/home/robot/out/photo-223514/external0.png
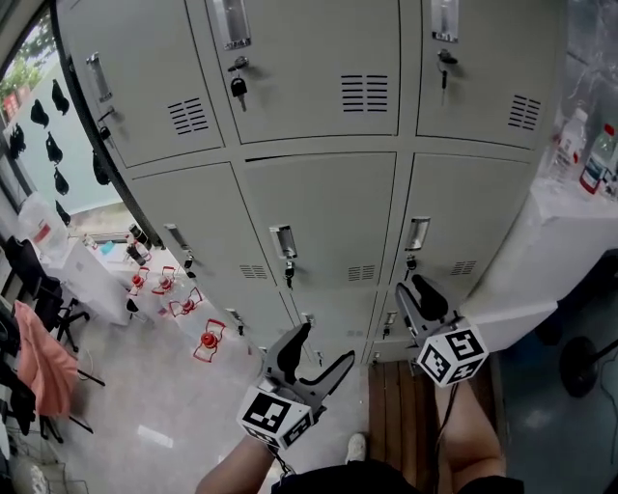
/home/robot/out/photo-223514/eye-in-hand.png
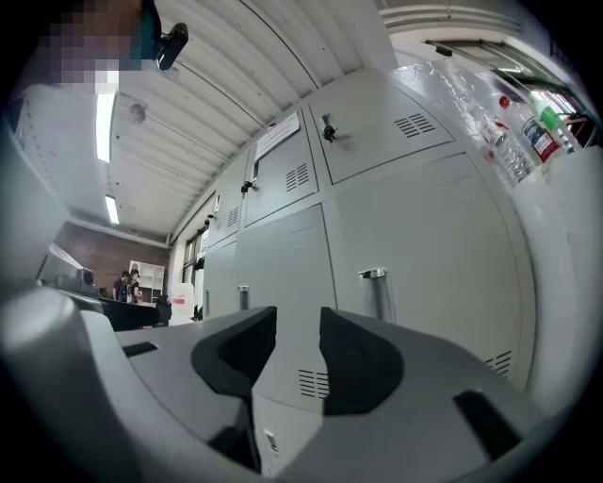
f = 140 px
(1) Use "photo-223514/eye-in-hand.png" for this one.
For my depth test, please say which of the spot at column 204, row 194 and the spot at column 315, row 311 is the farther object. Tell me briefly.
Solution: The spot at column 204, row 194, I'd say.
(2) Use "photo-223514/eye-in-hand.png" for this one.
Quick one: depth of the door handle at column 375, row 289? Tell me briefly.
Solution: Somewhere near 19.2 cm.
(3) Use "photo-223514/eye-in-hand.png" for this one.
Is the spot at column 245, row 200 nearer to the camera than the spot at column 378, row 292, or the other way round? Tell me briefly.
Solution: The spot at column 378, row 292, by the look of it.
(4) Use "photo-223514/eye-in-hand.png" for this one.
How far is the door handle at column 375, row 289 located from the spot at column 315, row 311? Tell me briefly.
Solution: Approximately 11.1 cm.
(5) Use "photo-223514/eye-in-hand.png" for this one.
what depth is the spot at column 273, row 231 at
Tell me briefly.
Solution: The spot at column 273, row 231 sits about 34.4 cm away.
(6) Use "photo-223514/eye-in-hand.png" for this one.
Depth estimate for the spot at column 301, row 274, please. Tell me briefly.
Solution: 27.1 cm.
